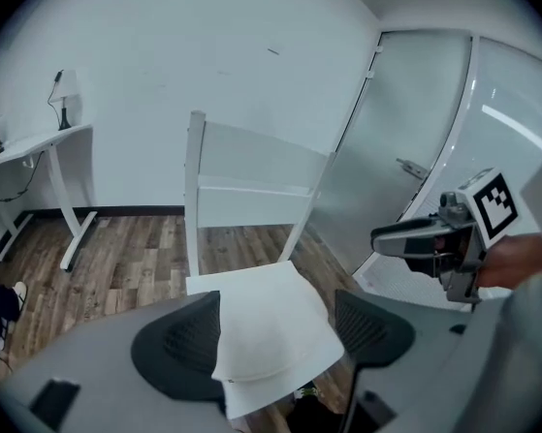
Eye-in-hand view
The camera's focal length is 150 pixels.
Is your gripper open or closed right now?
Your gripper is open, with its two black fingers apart.
Tell me how far into the scene point [384, 219] sits, measured from the camera.
Depth: 103.4 cm.
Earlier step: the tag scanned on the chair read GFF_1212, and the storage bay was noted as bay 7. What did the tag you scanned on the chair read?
The tag on the chair read GFF_1212.
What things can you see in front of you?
I can see a white chair, a white desk with a small lamp, a frosted glass door, a wooden floor and another gripper with a black and white marker.
How far do you reckon the spot at [269, 298] is from point [151, 155]?
Approximately 127.4 cm.
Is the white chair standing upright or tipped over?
Standing upright
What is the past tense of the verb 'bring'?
Brought
